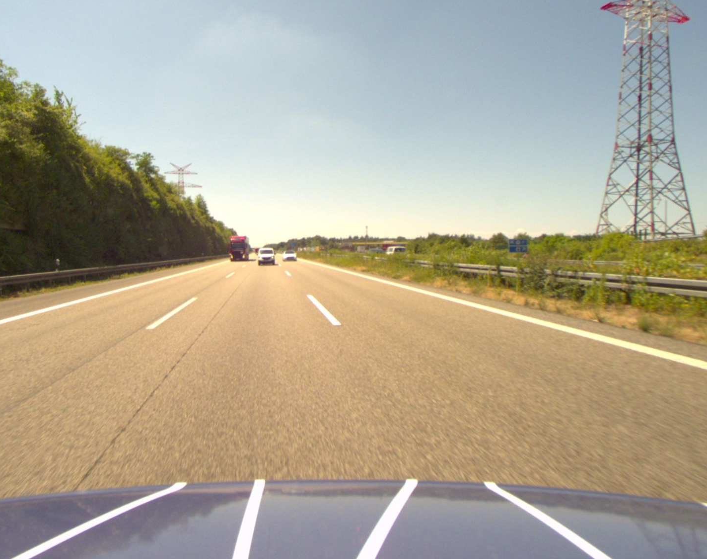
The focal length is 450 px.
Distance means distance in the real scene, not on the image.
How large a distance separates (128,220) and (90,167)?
7.36m

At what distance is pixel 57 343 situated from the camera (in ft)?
25.0

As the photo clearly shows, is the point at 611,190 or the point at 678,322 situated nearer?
the point at 678,322

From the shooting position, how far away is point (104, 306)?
42.0 feet

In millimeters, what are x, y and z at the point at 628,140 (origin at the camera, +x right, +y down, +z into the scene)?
(43260, -23102, 83961)

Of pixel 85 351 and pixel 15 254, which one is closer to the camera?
pixel 85 351

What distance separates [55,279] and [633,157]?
88584mm

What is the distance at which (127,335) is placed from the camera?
8.38 meters

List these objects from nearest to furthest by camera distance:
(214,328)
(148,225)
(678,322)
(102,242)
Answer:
1. (214,328)
2. (678,322)
3. (102,242)
4. (148,225)

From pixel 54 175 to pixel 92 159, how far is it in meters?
9.39

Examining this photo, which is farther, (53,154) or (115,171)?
(115,171)

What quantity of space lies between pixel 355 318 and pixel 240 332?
308cm

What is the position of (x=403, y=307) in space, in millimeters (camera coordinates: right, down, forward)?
(1143, 734, 12854)

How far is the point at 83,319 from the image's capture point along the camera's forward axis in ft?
33.2

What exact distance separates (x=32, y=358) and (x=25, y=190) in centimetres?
2047

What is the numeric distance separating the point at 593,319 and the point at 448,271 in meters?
9.95

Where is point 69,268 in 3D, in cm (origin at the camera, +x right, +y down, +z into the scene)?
(-1701, -60, 2380)

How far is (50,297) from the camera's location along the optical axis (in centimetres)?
1541

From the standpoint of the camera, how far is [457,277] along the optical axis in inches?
781

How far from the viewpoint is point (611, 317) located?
1103cm

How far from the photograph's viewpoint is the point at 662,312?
403 inches

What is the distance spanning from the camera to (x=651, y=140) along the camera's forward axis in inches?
3179

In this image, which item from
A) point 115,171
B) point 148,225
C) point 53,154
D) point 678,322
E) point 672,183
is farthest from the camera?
point 672,183
